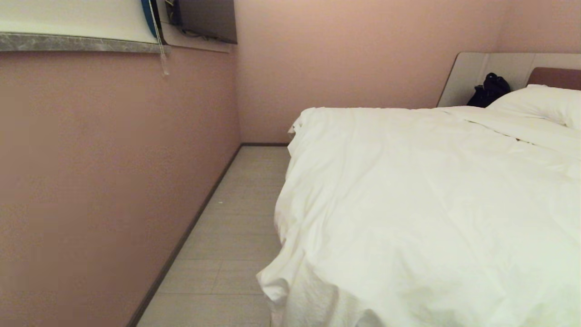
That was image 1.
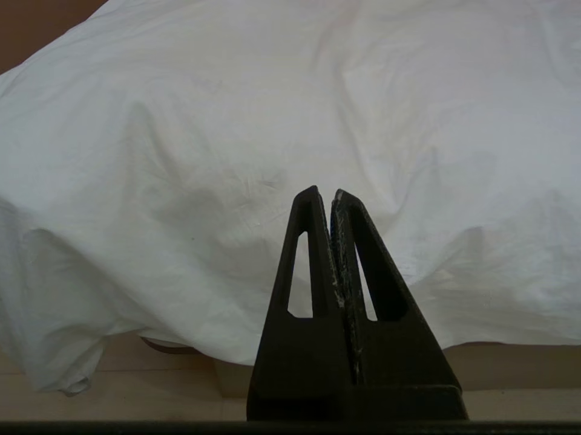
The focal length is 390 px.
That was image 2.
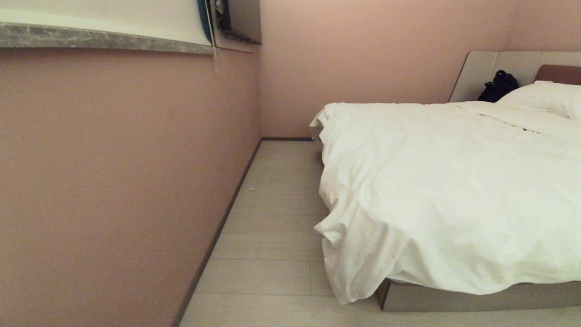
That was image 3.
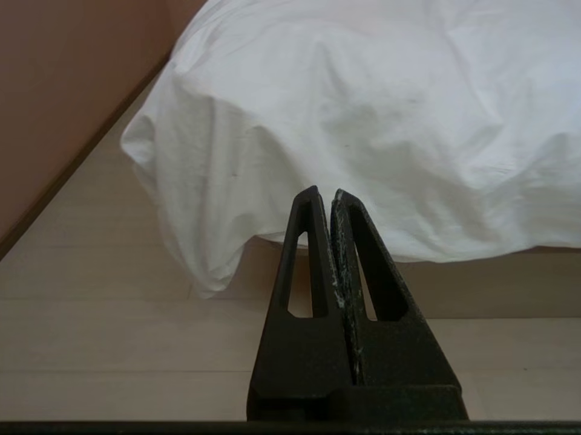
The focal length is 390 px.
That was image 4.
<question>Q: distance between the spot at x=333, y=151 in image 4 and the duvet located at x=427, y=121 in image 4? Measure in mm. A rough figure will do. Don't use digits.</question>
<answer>one hundred twenty-four millimetres</answer>
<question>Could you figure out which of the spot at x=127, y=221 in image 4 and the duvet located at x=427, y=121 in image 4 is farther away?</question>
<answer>the spot at x=127, y=221 in image 4</answer>
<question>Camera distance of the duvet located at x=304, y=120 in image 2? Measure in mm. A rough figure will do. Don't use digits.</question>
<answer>three hundred eighty millimetres</answer>
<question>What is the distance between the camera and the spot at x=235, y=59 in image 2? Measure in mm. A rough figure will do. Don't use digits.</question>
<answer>four hundred thirty millimetres</answer>
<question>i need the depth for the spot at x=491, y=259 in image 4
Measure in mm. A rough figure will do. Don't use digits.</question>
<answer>seven hundred sixty-seven millimetres</answer>
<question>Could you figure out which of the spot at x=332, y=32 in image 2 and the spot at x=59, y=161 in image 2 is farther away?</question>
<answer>the spot at x=332, y=32 in image 2</answer>
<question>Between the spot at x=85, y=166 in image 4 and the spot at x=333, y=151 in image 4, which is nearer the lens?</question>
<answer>the spot at x=333, y=151 in image 4</answer>
